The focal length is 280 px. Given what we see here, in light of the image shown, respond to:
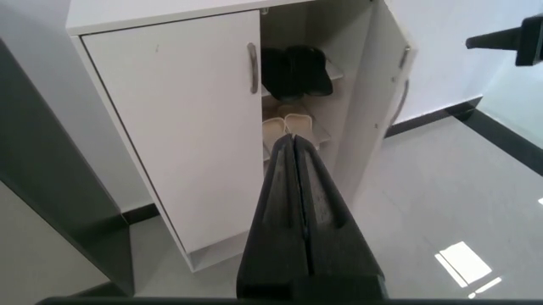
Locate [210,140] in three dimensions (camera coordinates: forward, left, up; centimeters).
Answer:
(54.0, 11.9, 3.3)

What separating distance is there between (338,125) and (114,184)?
699mm

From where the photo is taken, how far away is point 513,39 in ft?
1.180

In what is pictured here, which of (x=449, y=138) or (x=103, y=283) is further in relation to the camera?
(x=449, y=138)

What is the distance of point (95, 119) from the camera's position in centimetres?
69.6

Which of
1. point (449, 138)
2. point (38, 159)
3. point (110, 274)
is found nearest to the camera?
point (38, 159)

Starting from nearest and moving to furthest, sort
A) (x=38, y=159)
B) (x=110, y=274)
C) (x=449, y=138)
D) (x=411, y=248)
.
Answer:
(x=38, y=159)
(x=110, y=274)
(x=411, y=248)
(x=449, y=138)

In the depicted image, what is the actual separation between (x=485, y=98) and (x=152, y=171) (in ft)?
5.287

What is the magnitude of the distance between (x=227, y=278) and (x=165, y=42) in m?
0.734

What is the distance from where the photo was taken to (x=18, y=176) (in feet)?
1.425

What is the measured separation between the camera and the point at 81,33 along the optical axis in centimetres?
34.8

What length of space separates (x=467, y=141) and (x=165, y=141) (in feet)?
4.217

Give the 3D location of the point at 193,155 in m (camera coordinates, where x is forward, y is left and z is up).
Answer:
(0.549, 0.154, 0.003)

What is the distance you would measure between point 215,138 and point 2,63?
385 millimetres

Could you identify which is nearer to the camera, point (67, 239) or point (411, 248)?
point (67, 239)

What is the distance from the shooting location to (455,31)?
1.043 meters

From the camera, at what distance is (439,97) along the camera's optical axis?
51.20 inches

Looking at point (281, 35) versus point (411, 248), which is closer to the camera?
point (281, 35)

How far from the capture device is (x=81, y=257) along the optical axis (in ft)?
2.049

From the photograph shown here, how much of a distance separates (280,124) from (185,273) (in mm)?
554

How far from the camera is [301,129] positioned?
0.776 m

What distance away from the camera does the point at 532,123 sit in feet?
3.921

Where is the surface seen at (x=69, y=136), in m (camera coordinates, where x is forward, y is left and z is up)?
(0.680, 0.502, 0.050)
